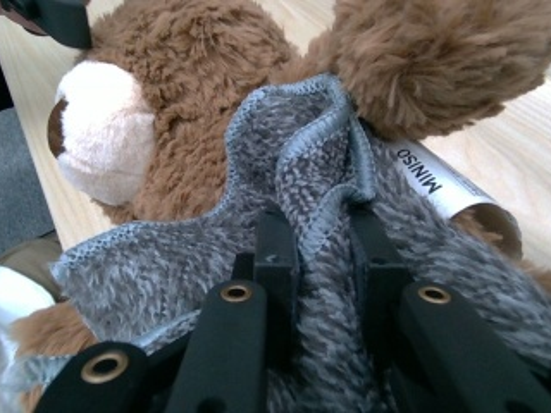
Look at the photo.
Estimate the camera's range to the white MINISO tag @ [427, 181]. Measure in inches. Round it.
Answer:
I'd estimate 4 in.
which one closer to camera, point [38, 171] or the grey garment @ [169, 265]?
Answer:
Should be the grey garment @ [169, 265].
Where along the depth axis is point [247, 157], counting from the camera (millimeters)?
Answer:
Looks like 125 mm.
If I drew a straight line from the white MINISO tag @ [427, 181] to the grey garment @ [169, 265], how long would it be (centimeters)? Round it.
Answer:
It comes to 8 cm.
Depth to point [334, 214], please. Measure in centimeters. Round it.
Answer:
I'd estimate 9 cm.
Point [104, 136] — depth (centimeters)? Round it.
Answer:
Close to 17 cm.
